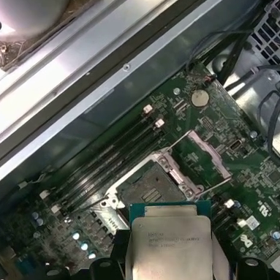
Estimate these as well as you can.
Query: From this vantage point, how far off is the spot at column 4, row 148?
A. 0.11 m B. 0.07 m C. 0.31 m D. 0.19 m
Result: D
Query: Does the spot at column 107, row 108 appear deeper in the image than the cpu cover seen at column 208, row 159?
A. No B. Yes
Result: A
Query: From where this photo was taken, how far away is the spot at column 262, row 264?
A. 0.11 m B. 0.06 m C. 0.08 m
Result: A
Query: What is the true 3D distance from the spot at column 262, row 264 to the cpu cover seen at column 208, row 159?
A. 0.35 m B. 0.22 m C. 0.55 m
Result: B
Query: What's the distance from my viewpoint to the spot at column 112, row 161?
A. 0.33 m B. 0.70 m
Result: A
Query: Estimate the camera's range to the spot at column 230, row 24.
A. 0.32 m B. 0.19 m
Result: A
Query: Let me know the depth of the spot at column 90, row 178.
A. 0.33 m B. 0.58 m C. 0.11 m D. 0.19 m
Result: A
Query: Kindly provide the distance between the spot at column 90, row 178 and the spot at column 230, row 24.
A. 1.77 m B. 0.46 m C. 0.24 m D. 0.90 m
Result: C
